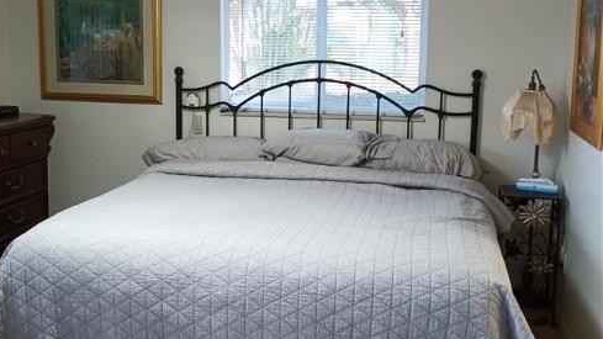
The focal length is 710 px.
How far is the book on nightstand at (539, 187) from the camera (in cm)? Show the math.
Endpoints: (515, 184), (558, 187)
Real size ≈ 22.8 cm
Size in pixels = √((558 − 515)² + (187 − 184)²) = 43 px
Distance = focal length × real size / size in pixels = 710 × 22.8 / 43 = 376.5 cm
